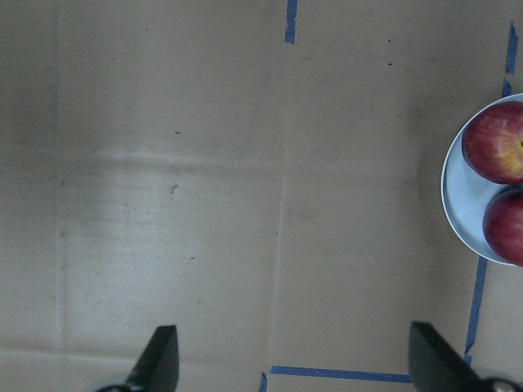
Prompt: What translation, sideways and vertical only, points the jaws at the apple @ (493,136) (m)?
Response: 0.196 m to the right / 0.093 m up

Prompt: Is the gripper going to be short of the apple @ (493,136) even after moving 0.3 m in the direction it points? (yes/no)
Response: no

